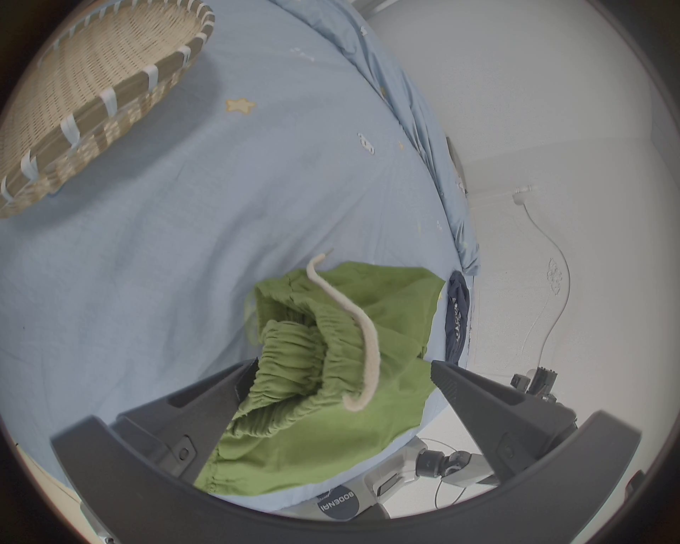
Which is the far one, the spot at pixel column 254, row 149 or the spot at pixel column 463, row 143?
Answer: the spot at pixel column 463, row 143
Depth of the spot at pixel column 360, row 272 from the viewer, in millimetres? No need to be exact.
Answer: 247 millimetres
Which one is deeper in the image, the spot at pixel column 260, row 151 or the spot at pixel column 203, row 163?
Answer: the spot at pixel column 260, row 151
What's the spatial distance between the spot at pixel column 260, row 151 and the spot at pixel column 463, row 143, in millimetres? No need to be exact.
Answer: 1898 millimetres
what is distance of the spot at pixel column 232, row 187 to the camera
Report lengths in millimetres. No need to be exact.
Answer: 145 millimetres
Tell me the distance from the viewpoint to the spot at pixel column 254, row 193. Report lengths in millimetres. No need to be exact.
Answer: 161 millimetres
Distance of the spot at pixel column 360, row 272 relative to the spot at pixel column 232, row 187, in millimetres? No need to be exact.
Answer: 181 millimetres
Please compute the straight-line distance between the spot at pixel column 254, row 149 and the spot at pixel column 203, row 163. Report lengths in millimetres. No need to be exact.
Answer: 56 millimetres
